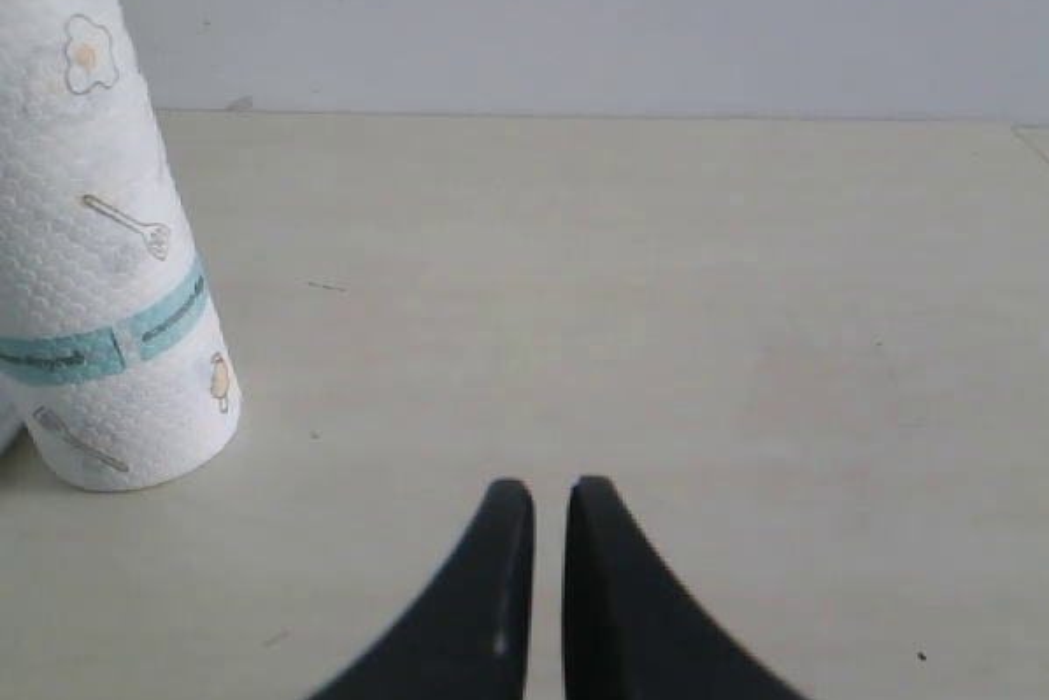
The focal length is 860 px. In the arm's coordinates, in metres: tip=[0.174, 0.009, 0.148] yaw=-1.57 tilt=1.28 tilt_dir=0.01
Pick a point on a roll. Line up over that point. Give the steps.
Roll: pixel (107, 293)
Going straight down, the gripper lands: below the picture
Error right in the picture ≈ -0.158 m
Error up in the picture ≈ 0.171 m
Picture right, in the arm's axes = (cos(yaw), sin(yaw)) = (cos(-1.57), sin(-1.57)) = (0.001, -1.000)
Picture up, in the arm's axes = (-sin(yaw), cos(yaw)) = (1.000, 0.001)
Move = error right · picture right + error up · picture up = -0.158 · (0.001, -1.000) + 0.171 · (1.000, 0.001) = (0.171, 0.158) m
Goal = tip + move = (0.174, 0.009) + (0.171, 0.158) = (0.345, 0.167) m
Length of the move = √(0.171² + 0.158²) = 0.233 m
Already lined up (within 0.02 m)? 0.233 ≥ 0.02, so no
